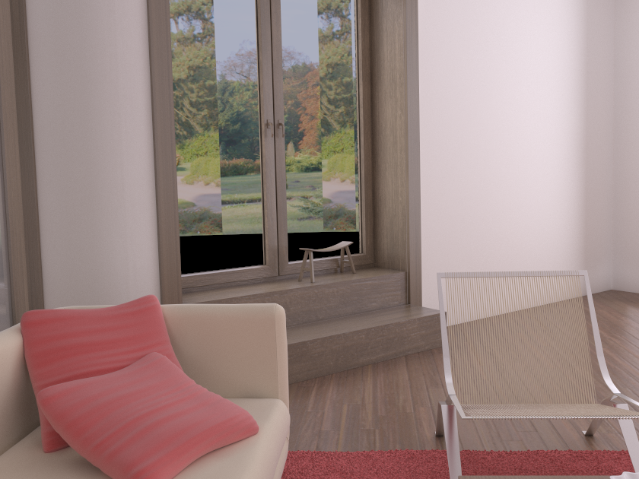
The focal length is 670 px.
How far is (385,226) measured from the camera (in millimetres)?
5162

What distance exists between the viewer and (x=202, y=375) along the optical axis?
2.49m

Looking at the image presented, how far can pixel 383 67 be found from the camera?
5.03 meters

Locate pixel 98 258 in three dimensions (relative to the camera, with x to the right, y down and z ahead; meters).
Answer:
(-1.22, 0.11, 3.78)

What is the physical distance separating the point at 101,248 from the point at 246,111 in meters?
1.39

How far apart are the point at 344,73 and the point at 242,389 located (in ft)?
10.3

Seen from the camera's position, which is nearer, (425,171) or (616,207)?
(425,171)

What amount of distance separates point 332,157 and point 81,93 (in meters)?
1.91

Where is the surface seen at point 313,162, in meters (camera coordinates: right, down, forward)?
(-0.05, -0.56, 4.89)

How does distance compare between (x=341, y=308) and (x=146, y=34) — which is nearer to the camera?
(x=146, y=34)

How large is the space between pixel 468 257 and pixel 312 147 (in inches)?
61.7

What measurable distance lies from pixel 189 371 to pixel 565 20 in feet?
16.4

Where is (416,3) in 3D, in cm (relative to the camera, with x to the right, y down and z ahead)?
(70, -171, 485)

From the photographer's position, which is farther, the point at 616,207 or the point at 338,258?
the point at 616,207

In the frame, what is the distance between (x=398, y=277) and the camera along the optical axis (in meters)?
4.96

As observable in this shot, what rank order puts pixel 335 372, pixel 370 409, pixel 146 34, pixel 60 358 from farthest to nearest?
pixel 335 372
pixel 146 34
pixel 370 409
pixel 60 358

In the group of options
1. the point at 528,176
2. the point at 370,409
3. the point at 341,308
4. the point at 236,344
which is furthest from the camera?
the point at 528,176

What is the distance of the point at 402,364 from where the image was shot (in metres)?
4.30

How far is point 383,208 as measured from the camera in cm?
517

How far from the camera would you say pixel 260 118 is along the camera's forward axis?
15.1 feet

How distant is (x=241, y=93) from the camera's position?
4.52 m

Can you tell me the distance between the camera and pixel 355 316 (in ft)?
15.2

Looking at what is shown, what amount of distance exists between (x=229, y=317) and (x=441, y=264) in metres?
3.03
